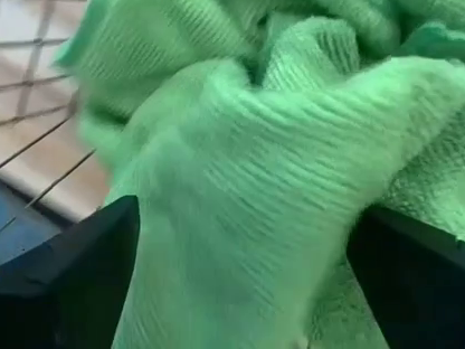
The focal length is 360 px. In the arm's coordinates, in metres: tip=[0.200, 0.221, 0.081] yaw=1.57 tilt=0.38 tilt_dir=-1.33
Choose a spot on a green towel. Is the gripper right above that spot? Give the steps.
Green towel: at (316, 84)
Spot straight below the gripper: (245, 209)
Offset right in the picture ~ 0.016 m
Offset up in the picture ~ 0.041 m
Picture right, in the arm's axes = (cos(yaw), sin(yaw)) = (cos(1.57), sin(1.57)) = (0.001, 1.000)
Picture up, in the arm's axes = (-sin(yaw), cos(yaw)) = (-1.000, 0.001)
Move = offset right * picture right + offset up * picture up = 0.016 * (0.001, 1.000) + 0.041 * (-1.000, 0.001) = (-0.041, 0.016) m
Target = tip + move = (0.200, 0.221) + (-0.041, 0.016) = (0.159, 0.237) m
Length of the move = sqrt((-0.041)**2 + 0.016**2) = 0.044 m
Lined up (within 0.02 m)? 0.044 >= 0.02, so no
